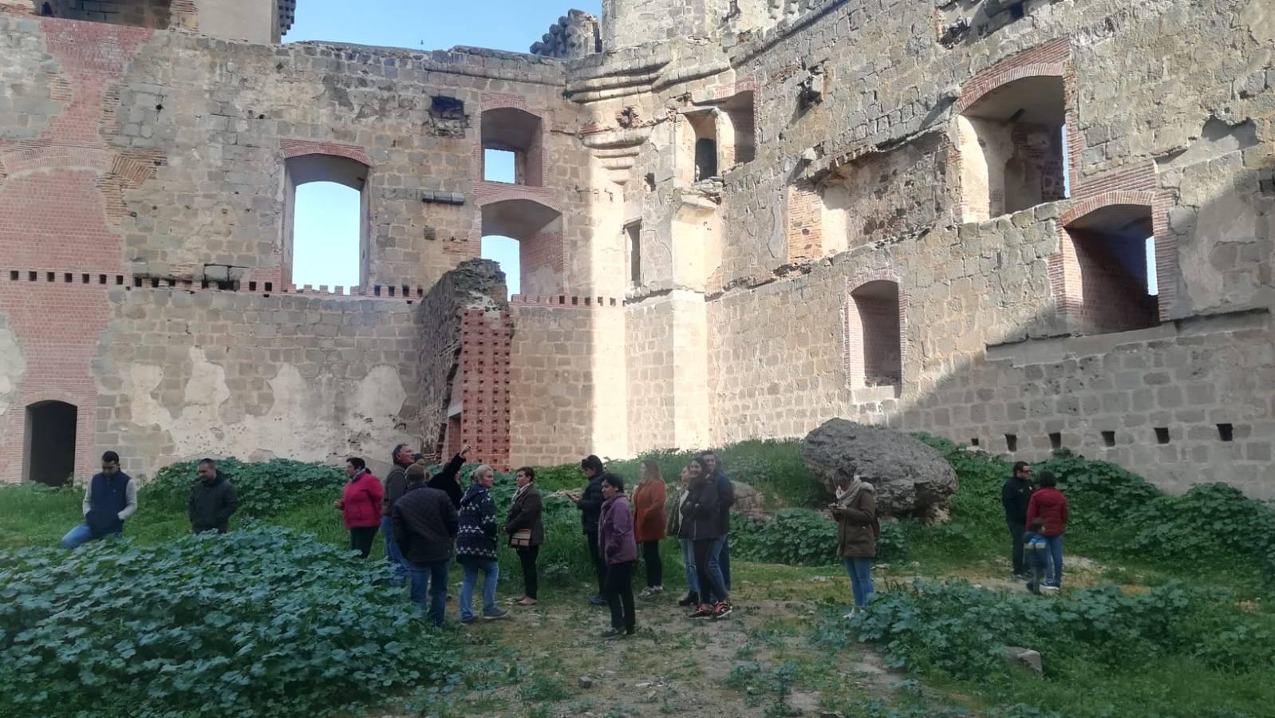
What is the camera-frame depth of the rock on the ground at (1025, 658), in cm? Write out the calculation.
Opposite edges: (1003, 650), (1043, 666)
Physical span across the view ≈ 26.0 cm
Span in the image = √((1043 - 1003)² + (666 - 650)²) = 43 px
Focal length ≈ 1090 px
Depth = focal length × physical span / span in the image = 1090 × 26.0 / 43 = 659.1 cm
